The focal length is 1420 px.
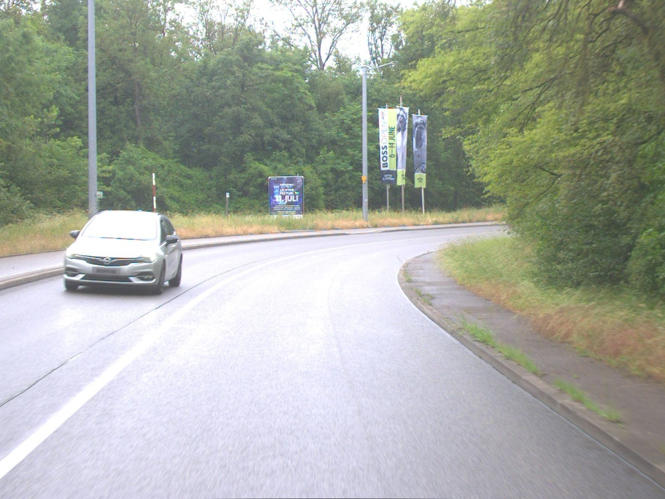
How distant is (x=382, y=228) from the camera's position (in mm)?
74408

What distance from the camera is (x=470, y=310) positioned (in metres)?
23.2

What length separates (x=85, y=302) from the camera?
22550 millimetres

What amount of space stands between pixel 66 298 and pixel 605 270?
9785 mm

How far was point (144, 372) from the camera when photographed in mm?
13833

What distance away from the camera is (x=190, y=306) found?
22.7 meters

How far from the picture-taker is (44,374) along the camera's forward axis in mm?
13360

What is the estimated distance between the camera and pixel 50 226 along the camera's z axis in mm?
42890

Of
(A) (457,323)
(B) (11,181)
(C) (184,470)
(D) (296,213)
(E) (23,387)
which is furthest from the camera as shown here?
(D) (296,213)

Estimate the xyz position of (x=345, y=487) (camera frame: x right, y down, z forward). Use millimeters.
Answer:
(76, 1382, 8316)

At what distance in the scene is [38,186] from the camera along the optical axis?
50813mm

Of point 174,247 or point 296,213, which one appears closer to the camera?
point 174,247

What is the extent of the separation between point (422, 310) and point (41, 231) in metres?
20.9

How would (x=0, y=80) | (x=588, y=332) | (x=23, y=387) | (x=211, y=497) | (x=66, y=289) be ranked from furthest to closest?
(x=0, y=80) > (x=66, y=289) > (x=588, y=332) > (x=23, y=387) > (x=211, y=497)

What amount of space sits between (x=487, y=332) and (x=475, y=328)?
129cm

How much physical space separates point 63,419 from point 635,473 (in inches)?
165

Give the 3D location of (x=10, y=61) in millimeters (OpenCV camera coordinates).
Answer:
(-11659, -6755, 51372)

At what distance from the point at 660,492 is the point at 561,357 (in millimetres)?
7228

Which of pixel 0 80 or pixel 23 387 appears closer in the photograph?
pixel 23 387

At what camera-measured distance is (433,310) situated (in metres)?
24.7

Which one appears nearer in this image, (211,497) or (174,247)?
(211,497)

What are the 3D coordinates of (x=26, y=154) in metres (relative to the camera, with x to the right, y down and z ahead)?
(-11.07, -3.42, 51.48)

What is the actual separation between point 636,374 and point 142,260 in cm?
1353
